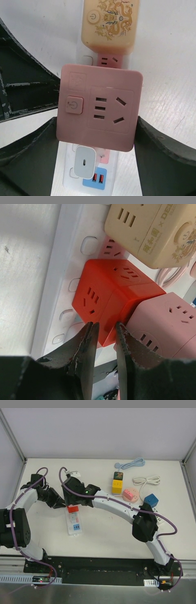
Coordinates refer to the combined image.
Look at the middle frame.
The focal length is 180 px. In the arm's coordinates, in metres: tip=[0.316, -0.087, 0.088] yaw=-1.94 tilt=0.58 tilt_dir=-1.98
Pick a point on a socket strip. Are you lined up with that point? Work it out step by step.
Socket strip: pixel (70, 265)
Going straight down, the gripper lands at: (74, 282)
Error right in the image ≈ 0.000 m
Error up in the image ≈ 0.019 m
Image right, in the arm's axes = (cos(yaw), sin(yaw)) = (cos(-1.94), sin(-1.94)) = (-0.361, -0.933)
Image up, in the arm's axes = (-sin(yaw), cos(yaw)) = (0.933, -0.361)
Move = error right × image right + error up × image up = 0.000 × (-0.361, -0.933) + 0.019 × (0.933, -0.361) = (0.018, -0.007) m
Goal = tip + move = (0.316, -0.087) + (0.018, -0.007) = (0.334, -0.094) m
Length of the move = √(0.018² + (-0.007)²) = 0.019 m
Lined up (within 0.02 m)? 0.019 < 0.02, so yes
